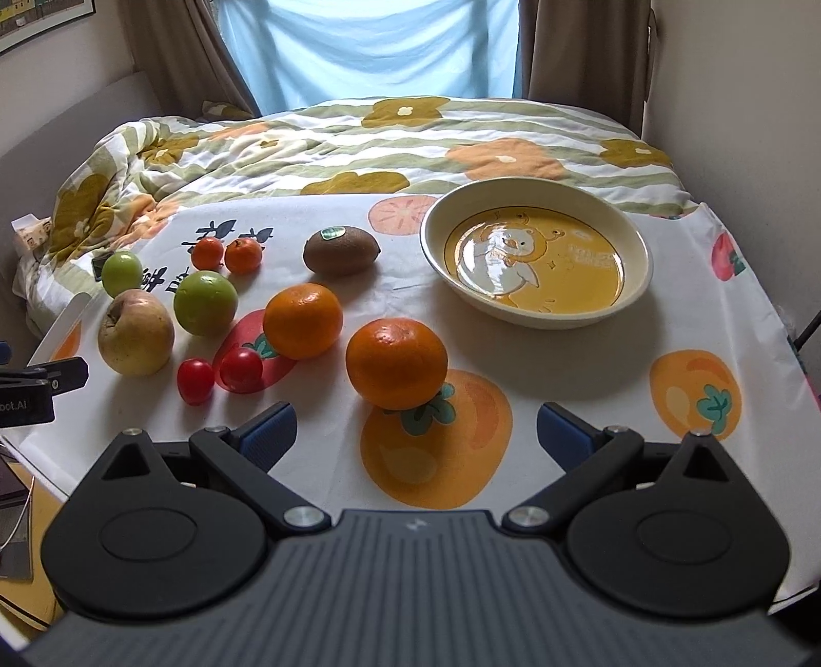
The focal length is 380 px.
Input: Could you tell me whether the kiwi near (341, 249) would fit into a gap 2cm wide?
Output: No.
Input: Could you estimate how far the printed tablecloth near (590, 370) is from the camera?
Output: About 25.0cm.
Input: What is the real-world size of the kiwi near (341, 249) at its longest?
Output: About 6.7cm.
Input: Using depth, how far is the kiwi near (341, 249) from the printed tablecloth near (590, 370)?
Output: About 21.7cm.
